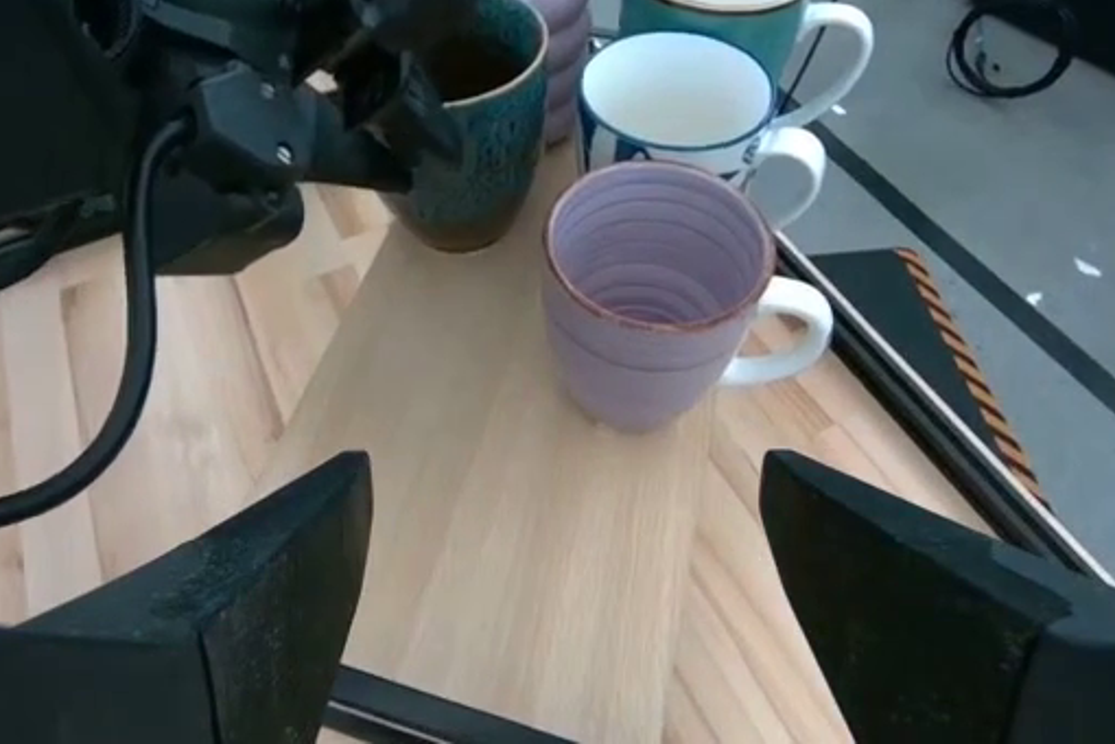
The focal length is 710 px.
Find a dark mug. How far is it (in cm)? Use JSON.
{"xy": [468, 143], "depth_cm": 31.6}
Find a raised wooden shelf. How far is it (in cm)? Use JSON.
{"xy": [468, 460], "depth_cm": 33.2}
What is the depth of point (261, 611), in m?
0.068
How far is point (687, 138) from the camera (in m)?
0.304
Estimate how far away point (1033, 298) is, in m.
1.631
